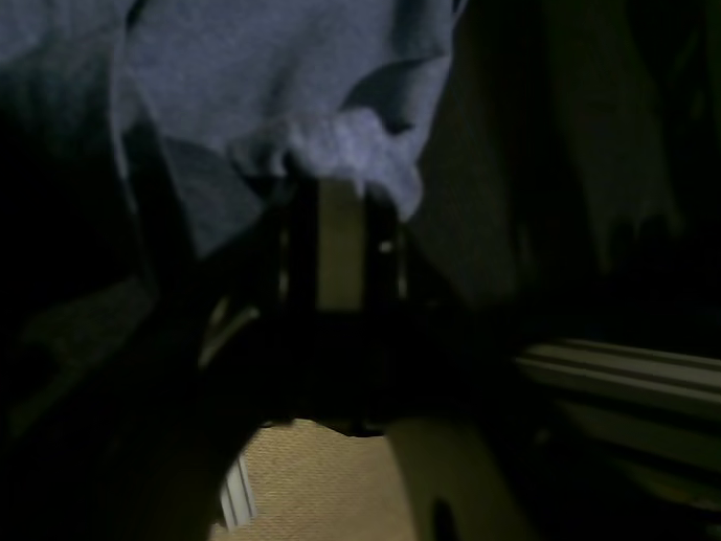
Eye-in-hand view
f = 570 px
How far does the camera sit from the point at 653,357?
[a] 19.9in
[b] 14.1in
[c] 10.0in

b

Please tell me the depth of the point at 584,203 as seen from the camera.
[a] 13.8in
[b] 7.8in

a

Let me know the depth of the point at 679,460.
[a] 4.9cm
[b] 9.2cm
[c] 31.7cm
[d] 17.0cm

c

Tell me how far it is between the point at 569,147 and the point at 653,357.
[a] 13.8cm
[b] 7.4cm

a

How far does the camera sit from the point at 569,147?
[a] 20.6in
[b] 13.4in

b

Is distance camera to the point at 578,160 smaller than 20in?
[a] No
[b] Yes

b

